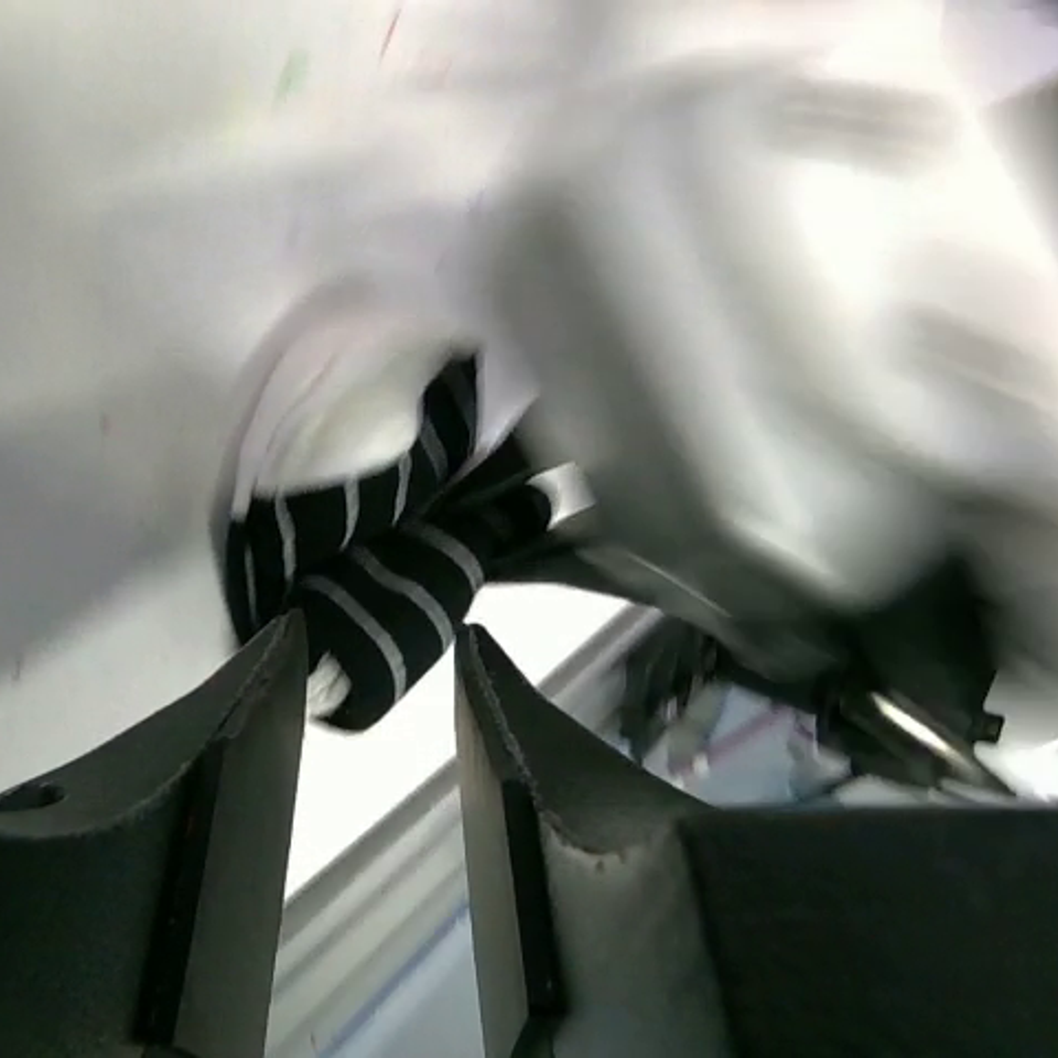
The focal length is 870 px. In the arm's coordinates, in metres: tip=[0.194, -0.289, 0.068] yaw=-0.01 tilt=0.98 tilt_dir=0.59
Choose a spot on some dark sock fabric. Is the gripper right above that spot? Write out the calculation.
Dark sock fabric: at (380, 556)
Where the gripper would land: (170, 548)
Gap right in the picture: about 0.039 m
Gap up in the picture: about -0.008 m
Picture right, in the arm's axes = (cos(yaw), sin(yaw)) = (cos(-0.01), sin(-0.01)) = (1.000, -0.010)
Picture up, in the arm's axes = (-sin(yaw), cos(yaw)) = (0.010, 1.000)
Move = gap right * picture right + gap up * picture up = 0.039 * (1.000, -0.010) + (-0.008) * (0.010, 1.000) = (0.039, -0.008) m
Target = tip + move = (0.194, -0.289) + (0.039, -0.008) = (0.233, -0.297) m
Distance to move = sqrt(0.039^2 + (-0.008)^2) = 0.040 m
Lined up (within 0.02 m)? 0.040 >= 0.02, so no
